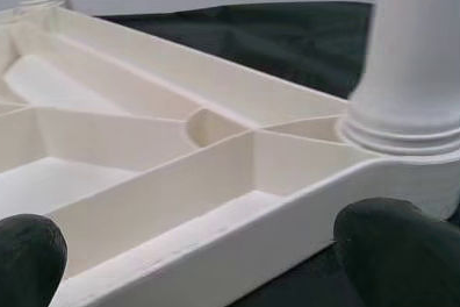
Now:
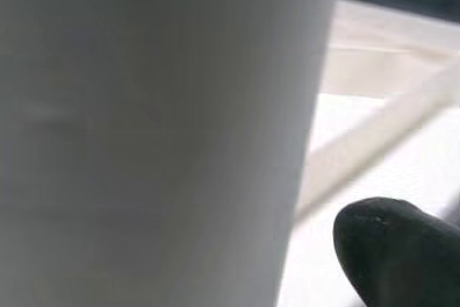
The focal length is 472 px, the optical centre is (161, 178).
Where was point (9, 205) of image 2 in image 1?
out of view
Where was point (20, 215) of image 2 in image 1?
out of view
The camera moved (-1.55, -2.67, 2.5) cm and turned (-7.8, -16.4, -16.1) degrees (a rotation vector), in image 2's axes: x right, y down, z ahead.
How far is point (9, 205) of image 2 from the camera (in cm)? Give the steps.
Match in image 1: out of view, so can't triangulate
Depth ≈ 4.8 cm
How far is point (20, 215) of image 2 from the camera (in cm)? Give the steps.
Match in image 1: out of view, so can't triangulate
Depth ≈ 4.9 cm
